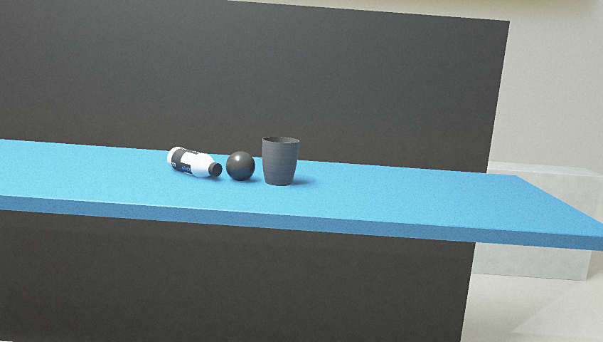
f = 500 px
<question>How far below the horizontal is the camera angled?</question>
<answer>13 deg.</answer>
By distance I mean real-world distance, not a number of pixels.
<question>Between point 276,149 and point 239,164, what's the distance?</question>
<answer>9 centimeters.</answer>
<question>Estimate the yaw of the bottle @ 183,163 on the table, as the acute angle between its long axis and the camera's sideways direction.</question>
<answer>39 deg.</answer>
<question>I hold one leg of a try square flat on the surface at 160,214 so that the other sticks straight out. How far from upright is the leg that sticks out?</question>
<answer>90 deg.</answer>
